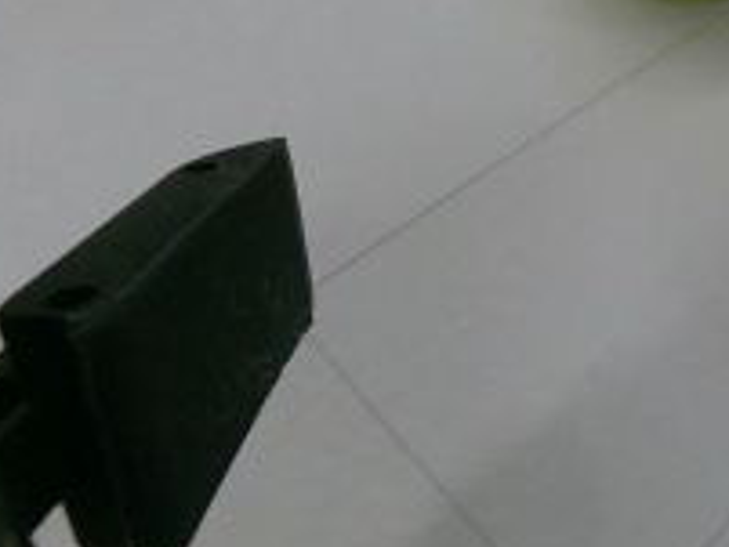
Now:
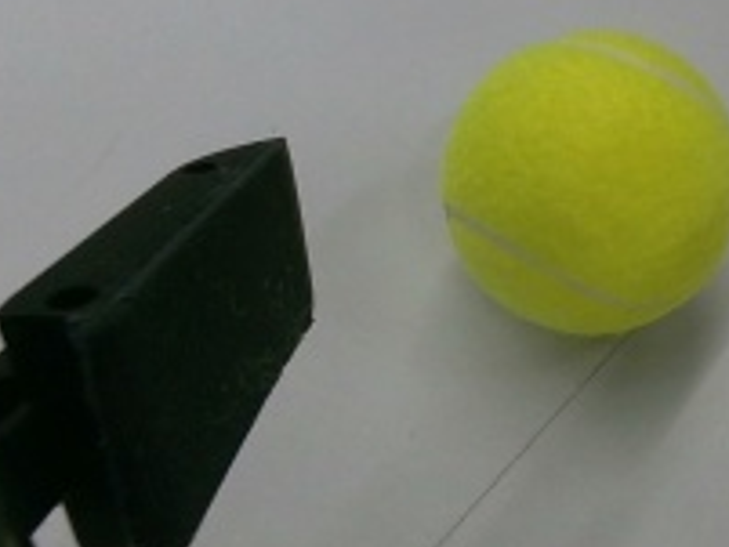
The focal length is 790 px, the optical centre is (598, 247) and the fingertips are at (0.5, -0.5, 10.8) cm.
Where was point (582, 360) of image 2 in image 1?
[686, 24]
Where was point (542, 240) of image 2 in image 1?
out of view
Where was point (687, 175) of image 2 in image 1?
out of view
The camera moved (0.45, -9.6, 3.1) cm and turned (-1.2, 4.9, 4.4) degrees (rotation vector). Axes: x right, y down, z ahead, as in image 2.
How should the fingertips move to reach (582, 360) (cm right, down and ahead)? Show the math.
Match in image 1: (686, 24)
Lens distortion: small
Corrected for the turn = (686, 24) rotated by (1.2, -4.9, -4.4) degrees = (600, 4)
Shift in y = 4 - 360 = -356 px
Pixels from centre = 4 - 247 = -243 px
Depth = (focal length * move down - pixels from centre * move ahead) / shift = (790 * (-9.6) - (-243) * 3.1) / (-356) = (-7584 - (-753.3)) / (-356) = -6830.7 / (-356) = 19.2 cm
Right of the camera = (x - centre x) * depth / focal length = (582 - 598) * 19.2 / 790 = -0.4 cm
Down from the camera = (y - centre y) * depth / focal length = (360 - 247) * 19.2 / 790 = 2.7 cm
From the fingertips = (right, down, depth) - fingertips = (-0.4, 2.7, 19.2) - (0.5, -0.5, 10.8) = (-0.9, 3.2, 8.4) cm
Between the fingers? no
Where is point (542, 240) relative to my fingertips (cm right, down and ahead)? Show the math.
Match in image 1: out of view, so can't triangulate
Estimated depth ≈ 15.0 cm
Right of the camera = (x - centre x) * depth / focal length = (542 - 598) * 15.0 / 790 = -1.1 cm
Down from the camera = (y - centre y) * depth / focal length = (240 - 247) * 15.0 / 790 = -0.1 cm
From the fingertips = (right, down, depth) - fingertips = (-1.1, -0.1, 15.0) - (0.5, -0.5, 10.8) = (-1.6, 0.4, 4.2) cm
Between the fingers? no
